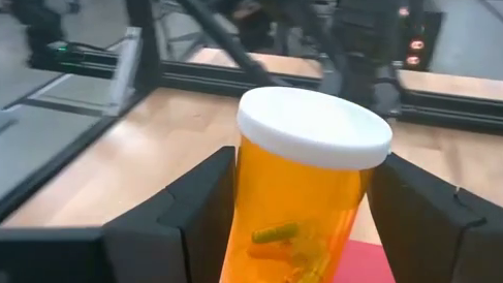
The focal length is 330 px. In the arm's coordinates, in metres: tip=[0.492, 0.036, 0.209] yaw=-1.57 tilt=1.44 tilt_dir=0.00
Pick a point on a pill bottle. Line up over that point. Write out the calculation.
Pill bottle: pixel (308, 199)
Where the gripper would land: (300, 169)
Offset right in the picture ≈ 0.000 m
Offset up in the picture ≈ -0.021 m
Picture right, in the arm's axes = (cos(yaw), sin(yaw)) = (cos(-1.57), sin(-1.57)) = (0.001, -1.000)
Picture up, in the arm's axes = (-sin(yaw), cos(yaw)) = (1.000, 0.001)
Move = offset right × picture right + offset up × picture up = 0.000 × (0.001, -1.000) + (-0.021) × (1.000, 0.001) = (-0.021, 0.000) m
Target = tip + move = (0.492, 0.036) + (-0.021, 0.000) = (0.471, 0.036) m
Length of the move = √((-0.021)² + 0.000²) = 0.021 m
Lined up before moving (within 0.02 m)? 0.021 ≥ 0.02, so no
